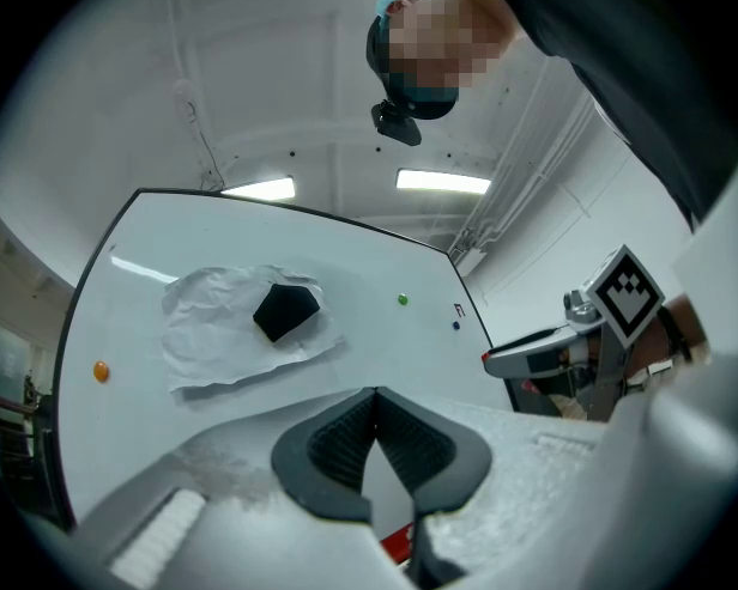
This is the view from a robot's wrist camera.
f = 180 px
farther from camera: point (x=274, y=287) or point (x=349, y=174)?
Point (x=349, y=174).

Could you figure out which of point (x=230, y=339) and point (x=245, y=146) is farther away?
Point (x=245, y=146).

Can you tell how far point (x=342, y=329) is from the camera?
About 0.4 meters.

Which is closer to the camera if you compare point (x=271, y=140) and point (x=531, y=304)?
Point (x=271, y=140).

how far is point (x=531, y=304) from point (x=349, y=174) in real life
About 3.6 meters.

